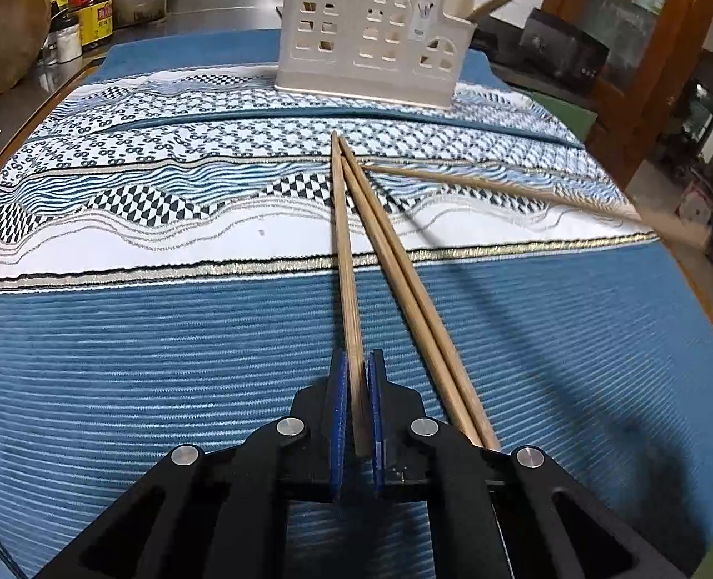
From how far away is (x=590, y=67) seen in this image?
2.597ft

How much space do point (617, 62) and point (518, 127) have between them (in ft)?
3.79

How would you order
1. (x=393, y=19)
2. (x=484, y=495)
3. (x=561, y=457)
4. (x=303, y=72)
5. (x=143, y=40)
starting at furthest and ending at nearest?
(x=143, y=40) > (x=303, y=72) > (x=393, y=19) > (x=561, y=457) > (x=484, y=495)

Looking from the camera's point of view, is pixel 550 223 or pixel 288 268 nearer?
pixel 288 268

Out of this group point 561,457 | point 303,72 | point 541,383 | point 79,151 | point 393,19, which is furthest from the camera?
point 303,72

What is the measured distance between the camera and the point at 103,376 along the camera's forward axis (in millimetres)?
118

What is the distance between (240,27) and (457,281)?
78.1 cm

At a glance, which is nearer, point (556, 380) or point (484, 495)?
point (484, 495)

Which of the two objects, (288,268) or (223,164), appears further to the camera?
(223,164)

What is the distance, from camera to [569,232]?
0.797 ft

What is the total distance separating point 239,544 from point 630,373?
0.24m

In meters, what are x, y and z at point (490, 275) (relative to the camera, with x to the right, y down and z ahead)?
(0.081, -0.008, 0.196)

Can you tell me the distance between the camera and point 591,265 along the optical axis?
0.734 ft

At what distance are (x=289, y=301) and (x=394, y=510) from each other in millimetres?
105

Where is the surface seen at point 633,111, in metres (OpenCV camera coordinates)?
(1.007, -0.632, 0.806)

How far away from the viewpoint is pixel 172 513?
0.164ft

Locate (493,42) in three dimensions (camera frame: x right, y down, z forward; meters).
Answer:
(0.452, -0.807, 0.842)

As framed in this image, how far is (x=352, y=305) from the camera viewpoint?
0.518 feet

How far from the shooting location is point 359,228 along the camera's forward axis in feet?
0.65

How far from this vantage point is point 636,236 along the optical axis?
0.896 feet

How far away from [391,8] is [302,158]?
0.17 meters

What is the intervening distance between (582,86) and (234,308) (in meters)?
1.34

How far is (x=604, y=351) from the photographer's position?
0.577 feet
